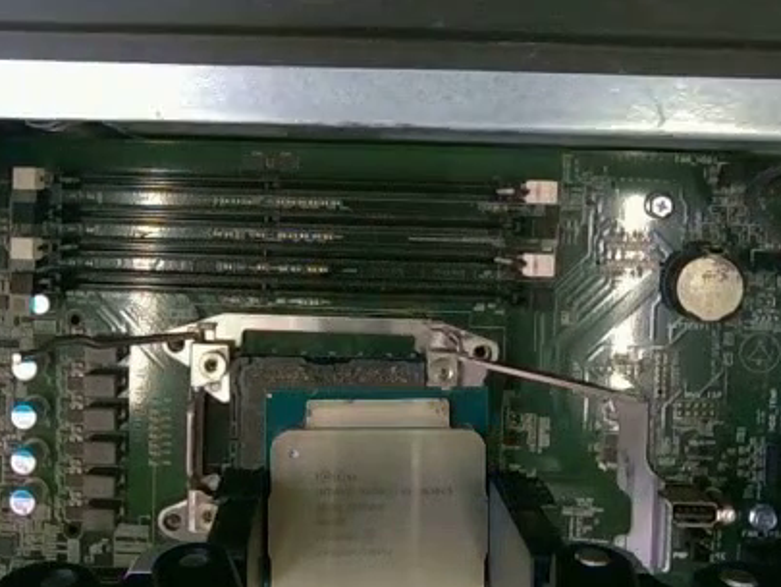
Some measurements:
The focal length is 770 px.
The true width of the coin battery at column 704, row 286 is 25 mm.
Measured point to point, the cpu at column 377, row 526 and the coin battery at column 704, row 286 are 137 mm apart.
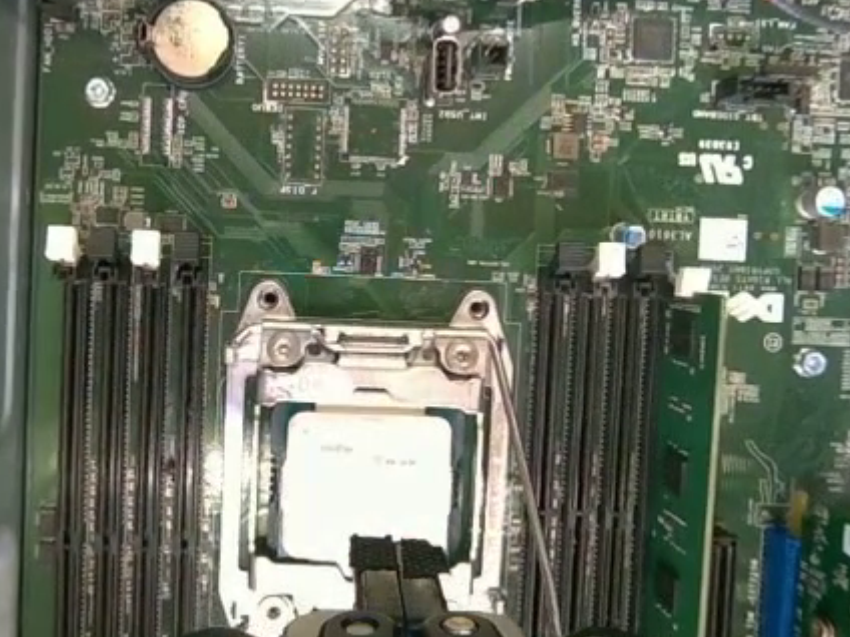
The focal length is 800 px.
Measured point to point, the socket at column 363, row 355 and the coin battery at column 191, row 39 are 94 mm apart.
